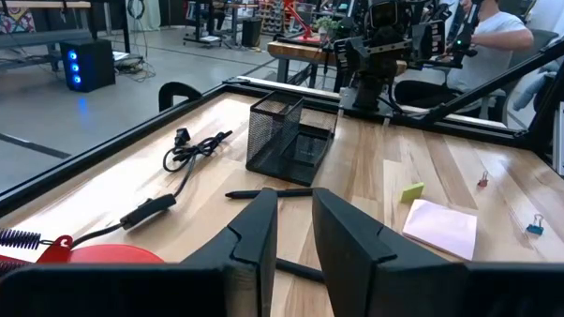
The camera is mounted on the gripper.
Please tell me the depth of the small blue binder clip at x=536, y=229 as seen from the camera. 376 millimeters
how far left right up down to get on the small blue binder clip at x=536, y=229 right 321 millimeters / down 165 millimeters
